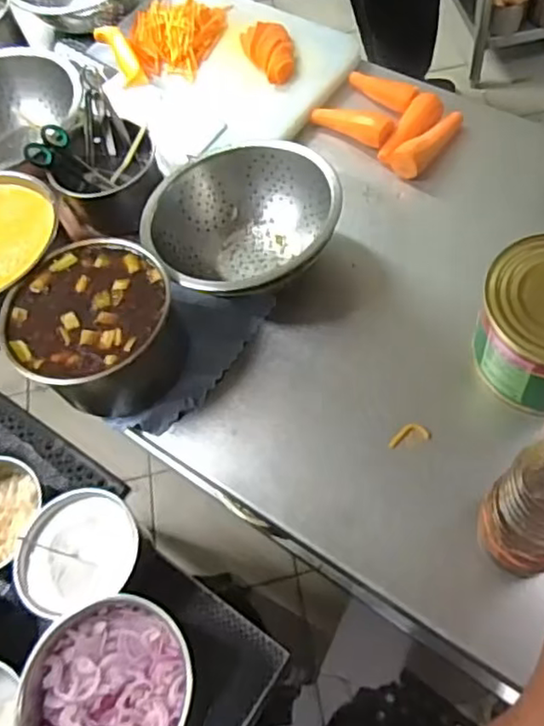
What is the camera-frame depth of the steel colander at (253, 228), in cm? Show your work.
Opposite edges: (141, 217), (340, 215)
Actual size across the line of sight ≈ 24.6 cm
Size in pixels = sqrt((340 - 141)^2 + (217 - 215)^2) = 199 px
Focal length ≈ 650 px
Distance from the camera = focal length * actual size / size in pixels = 650 * 24.6 / 199 = 80.4 cm
